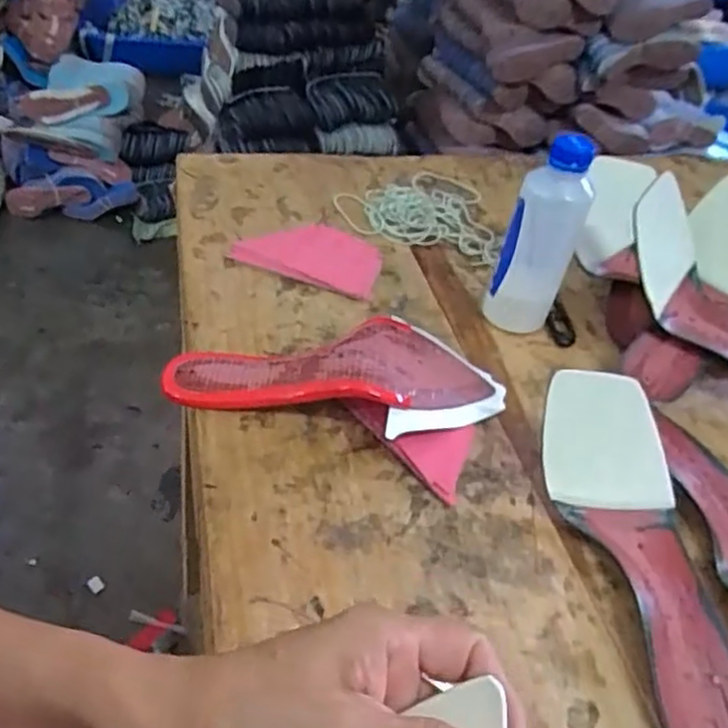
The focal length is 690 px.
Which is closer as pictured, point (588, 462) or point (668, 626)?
point (668, 626)

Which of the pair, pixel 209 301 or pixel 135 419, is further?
pixel 135 419

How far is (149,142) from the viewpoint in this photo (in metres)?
1.805

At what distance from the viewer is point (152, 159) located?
71.93 inches

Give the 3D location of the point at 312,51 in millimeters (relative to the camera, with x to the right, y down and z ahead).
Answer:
(-147, -881, 1918)

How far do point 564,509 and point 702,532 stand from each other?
9.7 cm

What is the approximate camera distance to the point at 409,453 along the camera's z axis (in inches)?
20.23

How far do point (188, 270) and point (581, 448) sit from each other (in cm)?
37.3

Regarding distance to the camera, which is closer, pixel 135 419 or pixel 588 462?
pixel 588 462

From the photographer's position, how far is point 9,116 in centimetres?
187.8

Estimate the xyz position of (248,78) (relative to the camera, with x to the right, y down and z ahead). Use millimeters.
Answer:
(-308, -760, 1797)

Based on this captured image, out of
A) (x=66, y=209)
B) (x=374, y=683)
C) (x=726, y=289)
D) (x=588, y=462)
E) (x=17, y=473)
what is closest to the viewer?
(x=374, y=683)

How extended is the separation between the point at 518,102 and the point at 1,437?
1474 millimetres

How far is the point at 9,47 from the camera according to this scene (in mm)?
2165

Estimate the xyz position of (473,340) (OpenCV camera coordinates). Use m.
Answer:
(0.098, -0.022, 0.643)

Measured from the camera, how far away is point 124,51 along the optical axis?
8.097 ft

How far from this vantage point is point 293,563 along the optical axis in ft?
1.450

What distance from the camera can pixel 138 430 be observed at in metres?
1.346

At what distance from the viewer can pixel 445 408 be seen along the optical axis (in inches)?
21.14

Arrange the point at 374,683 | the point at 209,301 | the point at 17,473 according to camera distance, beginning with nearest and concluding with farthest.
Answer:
the point at 374,683 < the point at 209,301 < the point at 17,473

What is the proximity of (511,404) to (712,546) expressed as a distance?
16.9 centimetres

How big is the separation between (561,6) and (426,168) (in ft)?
3.879

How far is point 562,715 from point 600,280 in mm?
435
